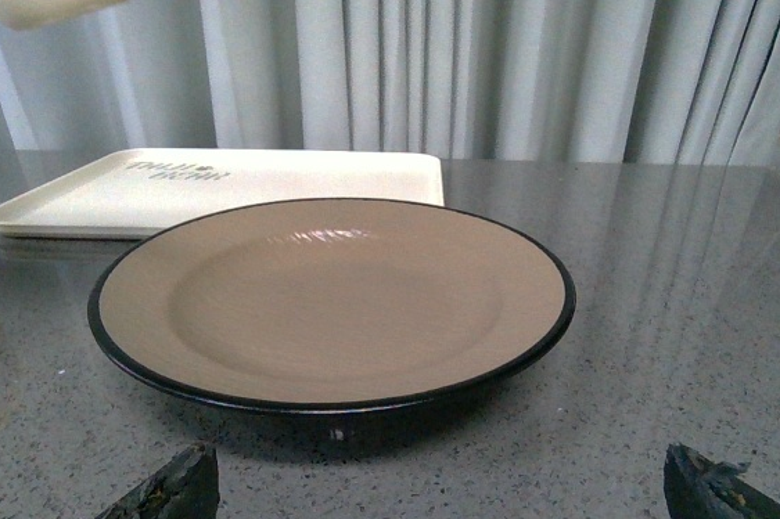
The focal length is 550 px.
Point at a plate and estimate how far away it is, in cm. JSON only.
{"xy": [302, 306], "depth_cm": 30.6}
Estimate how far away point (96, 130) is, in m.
0.734
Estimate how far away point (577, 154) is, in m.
0.688
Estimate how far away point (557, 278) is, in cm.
26.4
